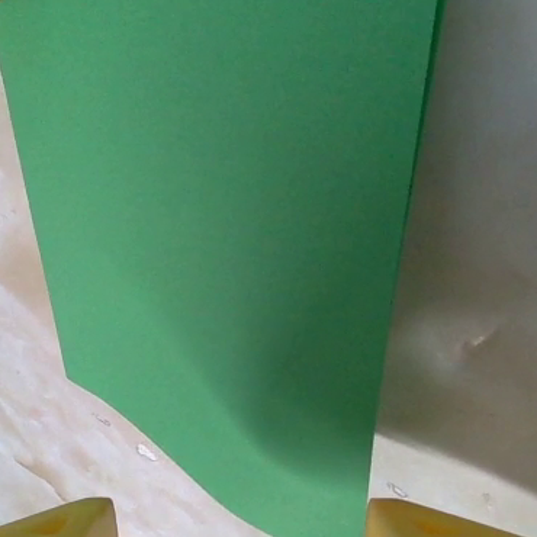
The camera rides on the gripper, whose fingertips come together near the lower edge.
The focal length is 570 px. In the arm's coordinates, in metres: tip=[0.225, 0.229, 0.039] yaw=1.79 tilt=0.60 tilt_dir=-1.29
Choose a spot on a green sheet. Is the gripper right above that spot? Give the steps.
Green sheet: pixel (216, 112)
Spot straight below the gripper: (323, 430)
Offset right in the image ≈ -0.024 m
Offset up in the image ≈ 0.060 m
Image right, in the arm's axes = (cos(yaw), sin(yaw)) = (cos(1.79), sin(1.79)) = (-0.217, 0.976)
Image up, in the arm's axes = (-sin(yaw), cos(yaw)) = (-0.976, -0.217)
Move = offset right × image right + offset up × image up = -0.024 × (-0.217, 0.976) + 0.060 × (-0.976, -0.217) = (-0.053, -0.036) m
New position = tip + move = (0.225, 0.229) + (-0.053, -0.036) = (0.172, 0.193) m
Distance to move = √((-0.053)² + (-0.036)²) = 0.064 m
Lined up (within 0.02 m)? 0.064 ≥ 0.02, so no
